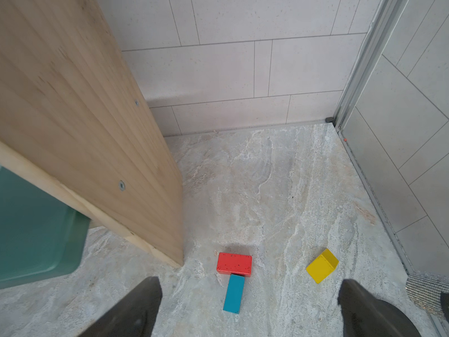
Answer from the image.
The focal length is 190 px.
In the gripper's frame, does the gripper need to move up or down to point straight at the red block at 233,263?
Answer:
down
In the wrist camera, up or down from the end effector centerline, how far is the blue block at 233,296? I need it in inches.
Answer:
8.1 down
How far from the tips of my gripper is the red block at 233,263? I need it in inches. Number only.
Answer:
9.7
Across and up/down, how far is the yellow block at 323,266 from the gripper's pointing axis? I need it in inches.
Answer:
4.9 right / 7.3 down
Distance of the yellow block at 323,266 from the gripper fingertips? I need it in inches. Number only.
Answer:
11.0
